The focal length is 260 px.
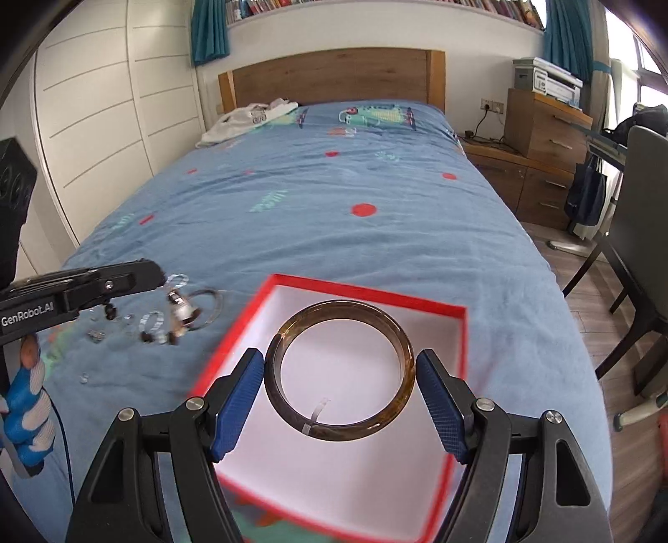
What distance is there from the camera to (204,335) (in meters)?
0.26

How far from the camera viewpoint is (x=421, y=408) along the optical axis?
19.1cm

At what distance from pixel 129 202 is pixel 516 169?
6.233ft

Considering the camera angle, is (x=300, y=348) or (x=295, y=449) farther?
(x=300, y=348)

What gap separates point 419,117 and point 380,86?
1.629 ft

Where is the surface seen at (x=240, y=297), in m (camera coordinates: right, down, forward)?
(-0.122, 0.015, 0.301)

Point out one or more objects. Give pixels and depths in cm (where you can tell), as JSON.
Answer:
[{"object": "red tray", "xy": [367, 290], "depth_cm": 24.4}, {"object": "dark brown bangle", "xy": [339, 434]}]

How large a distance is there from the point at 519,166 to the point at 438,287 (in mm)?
1401

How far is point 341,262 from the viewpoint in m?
0.33

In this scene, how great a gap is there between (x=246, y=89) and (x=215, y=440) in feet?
6.70

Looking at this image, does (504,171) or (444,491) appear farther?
(504,171)

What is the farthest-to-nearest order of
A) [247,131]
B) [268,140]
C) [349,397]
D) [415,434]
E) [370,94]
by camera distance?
1. [370,94]
2. [247,131]
3. [268,140]
4. [349,397]
5. [415,434]

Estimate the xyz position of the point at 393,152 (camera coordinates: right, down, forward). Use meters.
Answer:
(0.169, -0.415, 0.716)

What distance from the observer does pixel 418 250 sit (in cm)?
33.6

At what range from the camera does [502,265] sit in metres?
0.31

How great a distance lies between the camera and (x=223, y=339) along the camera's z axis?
0.26m

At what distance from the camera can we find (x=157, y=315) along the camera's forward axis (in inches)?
11.25

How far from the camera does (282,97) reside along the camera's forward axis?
138.1 cm
